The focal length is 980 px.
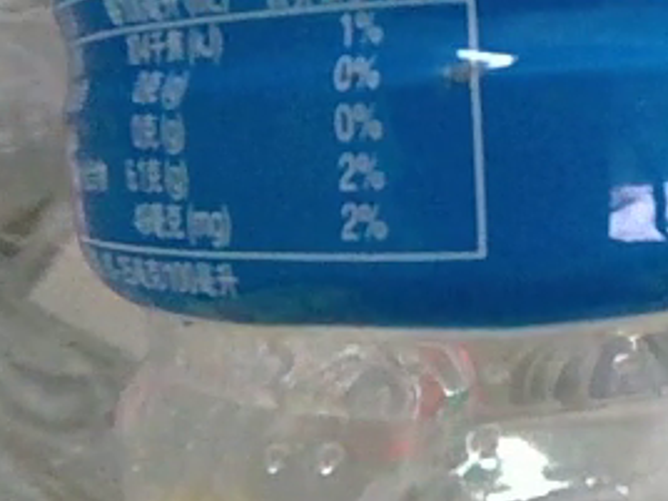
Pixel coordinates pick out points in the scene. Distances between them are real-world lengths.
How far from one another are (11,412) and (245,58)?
324 millimetres

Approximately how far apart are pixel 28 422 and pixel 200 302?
1.036ft

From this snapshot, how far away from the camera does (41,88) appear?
43.9 cm

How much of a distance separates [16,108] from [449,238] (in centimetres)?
40.2

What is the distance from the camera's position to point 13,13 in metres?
0.455

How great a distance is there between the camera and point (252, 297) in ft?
0.188

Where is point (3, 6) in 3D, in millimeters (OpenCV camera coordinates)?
(-144, -109, 454)

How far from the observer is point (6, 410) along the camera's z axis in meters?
0.355

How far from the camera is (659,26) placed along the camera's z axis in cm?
5.0

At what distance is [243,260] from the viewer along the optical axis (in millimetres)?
57

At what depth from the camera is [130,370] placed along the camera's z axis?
0.386 m

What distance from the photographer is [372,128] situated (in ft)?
0.170

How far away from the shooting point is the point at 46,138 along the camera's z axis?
42.5cm

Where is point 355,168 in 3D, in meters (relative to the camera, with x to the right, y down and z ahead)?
(0.001, -0.004, 0.052)

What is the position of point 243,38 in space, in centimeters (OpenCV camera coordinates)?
(-0.5, -1.2, 5.5)

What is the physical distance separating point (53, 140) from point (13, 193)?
0.110 ft

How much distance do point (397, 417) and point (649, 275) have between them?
0.017m

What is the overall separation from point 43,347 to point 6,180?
73 mm
